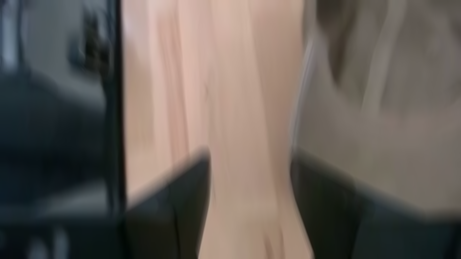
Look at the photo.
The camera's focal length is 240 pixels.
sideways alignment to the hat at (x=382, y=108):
13.3 centimeters to the right.
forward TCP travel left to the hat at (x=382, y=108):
11.5 centimeters.
